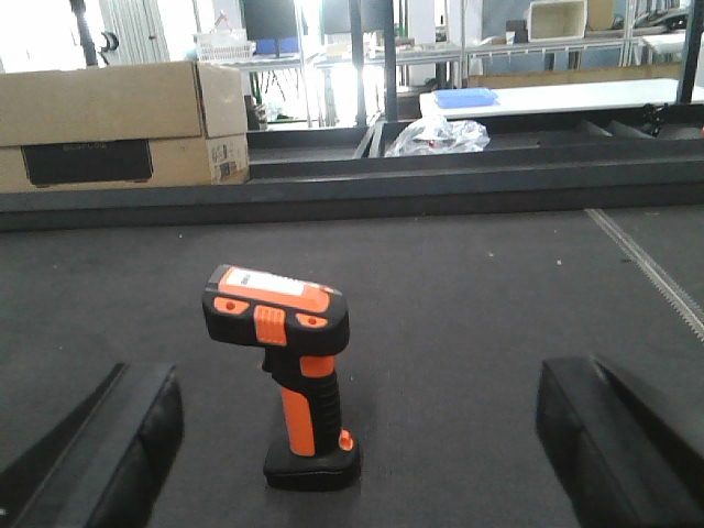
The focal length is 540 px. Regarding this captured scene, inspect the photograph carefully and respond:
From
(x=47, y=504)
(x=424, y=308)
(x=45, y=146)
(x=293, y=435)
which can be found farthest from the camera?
(x=45, y=146)

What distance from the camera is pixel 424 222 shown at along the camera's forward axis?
3.159 feet

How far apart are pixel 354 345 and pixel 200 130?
573mm

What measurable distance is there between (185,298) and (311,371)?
1.396 ft

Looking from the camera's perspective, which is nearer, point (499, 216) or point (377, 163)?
point (499, 216)

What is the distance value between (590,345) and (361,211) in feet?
1.666

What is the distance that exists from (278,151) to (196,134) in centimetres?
91.9

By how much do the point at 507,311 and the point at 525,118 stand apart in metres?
1.439

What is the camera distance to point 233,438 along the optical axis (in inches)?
20.13

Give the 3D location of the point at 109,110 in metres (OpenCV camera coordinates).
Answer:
(-0.440, -0.246, 1.004)

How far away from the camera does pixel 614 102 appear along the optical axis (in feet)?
6.579

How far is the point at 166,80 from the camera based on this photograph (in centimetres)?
97.8

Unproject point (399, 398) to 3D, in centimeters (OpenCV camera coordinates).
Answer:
(4.9, 15.3, 54.3)

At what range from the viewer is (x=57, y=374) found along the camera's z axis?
63.5cm

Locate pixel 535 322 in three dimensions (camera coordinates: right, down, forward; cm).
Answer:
(21.7, 9.2, 64.5)

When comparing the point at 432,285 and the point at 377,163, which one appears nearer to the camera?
the point at 432,285

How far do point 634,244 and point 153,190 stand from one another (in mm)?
825

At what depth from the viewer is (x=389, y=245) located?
0.886 metres

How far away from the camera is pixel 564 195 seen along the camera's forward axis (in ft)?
3.133

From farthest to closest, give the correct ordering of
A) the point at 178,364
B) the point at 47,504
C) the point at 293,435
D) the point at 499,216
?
the point at 499,216, the point at 178,364, the point at 293,435, the point at 47,504

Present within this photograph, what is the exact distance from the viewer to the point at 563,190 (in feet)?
3.122

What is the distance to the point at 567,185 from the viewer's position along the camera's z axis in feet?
3.106
